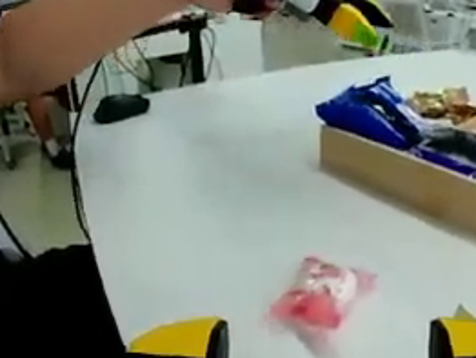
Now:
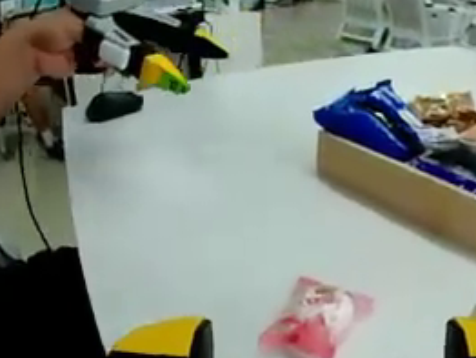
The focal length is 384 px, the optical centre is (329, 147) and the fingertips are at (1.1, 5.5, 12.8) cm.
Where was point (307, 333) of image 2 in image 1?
[314, 304]
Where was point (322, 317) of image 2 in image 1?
[327, 288]
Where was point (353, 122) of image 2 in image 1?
[353, 115]
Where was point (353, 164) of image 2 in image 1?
[354, 154]
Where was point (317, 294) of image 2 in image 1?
[322, 270]
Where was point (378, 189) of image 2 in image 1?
[379, 177]
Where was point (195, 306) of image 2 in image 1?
[209, 299]
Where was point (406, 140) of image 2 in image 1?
[404, 131]
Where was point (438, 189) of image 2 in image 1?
[436, 175]
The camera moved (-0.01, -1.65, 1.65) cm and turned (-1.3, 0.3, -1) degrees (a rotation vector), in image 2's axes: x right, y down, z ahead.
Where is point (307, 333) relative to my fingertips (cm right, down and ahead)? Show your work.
In image 1: (314, 304)
Lens distortion: too large to triangulate
Estimated depth ≈ 18.7 cm
Right of the camera ≈ -1.1 cm
Down from the camera ≈ 9.9 cm
Offset = (right, down, depth) - fingertips = (-1.1, 9.9, 18.7) - (1.1, 5.5, 12.8) = (-2.2, 4.4, 5.9) cm
Is that point where the fingertips would close? no
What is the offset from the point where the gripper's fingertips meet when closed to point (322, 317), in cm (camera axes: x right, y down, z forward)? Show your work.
In image 1: (327, 288)
Lens distortion: too large to triangulate
Estimated depth ≈ 19.4 cm
Right of the camera ≈ -0.4 cm
Down from the camera ≈ 9.2 cm
Offset = (right, down, depth) - fingertips = (-0.4, 9.2, 19.4) - (1.1, 5.5, 12.8) = (-1.5, 3.7, 6.6) cm
Is that point where the fingertips would close? no
